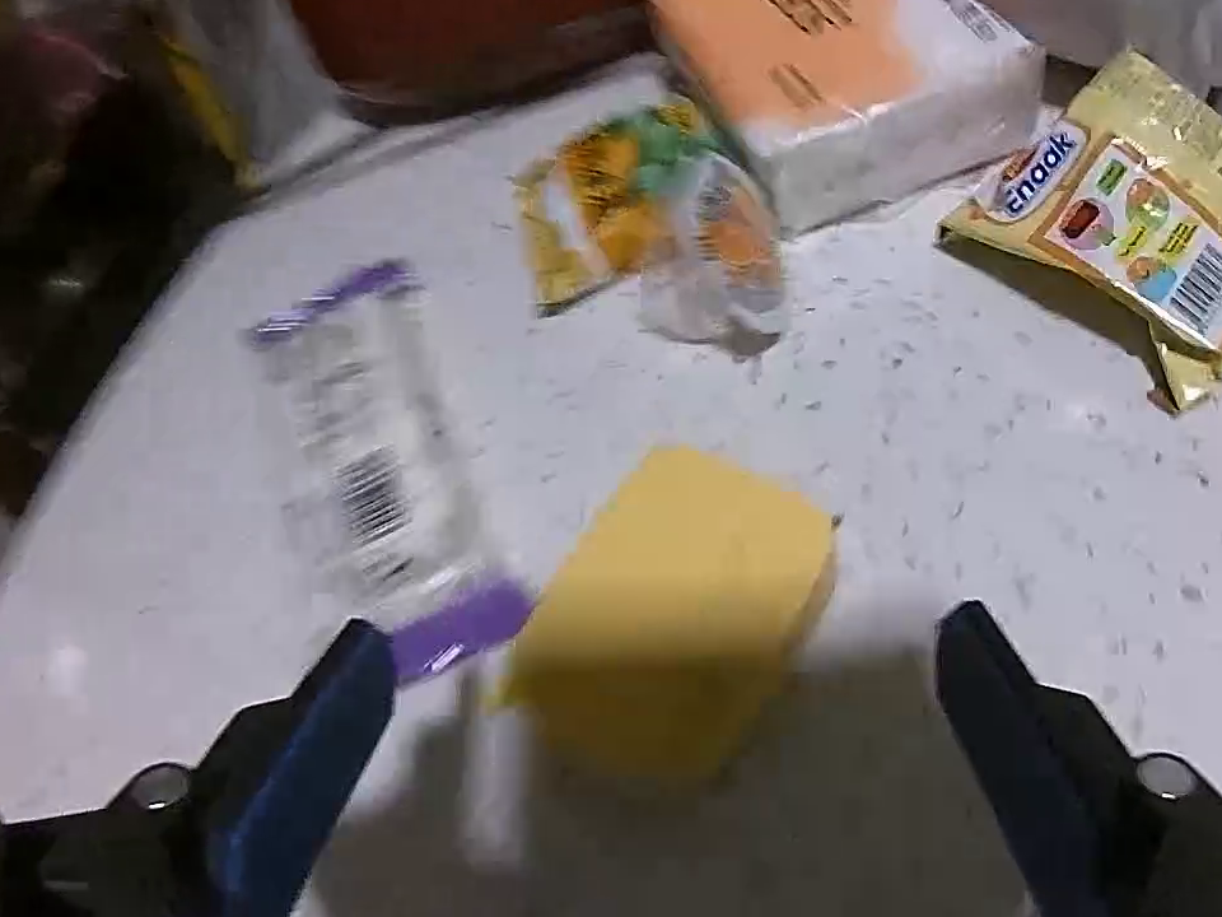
Measured across, the yellow block at (677, 627) comes to 5 cm.
The distance of the snack packet at (1130, 223) from the yellow block at (677, 627) is about 14 cm.
The camera sees the purple-edged wrapper at (373, 440) at a depth of 18 cm.
From where the picture was taken, the snack packet at (1130, 223) is about 16 cm away.
The distance between the lens and the yellow block at (677, 627) is 13 cm.
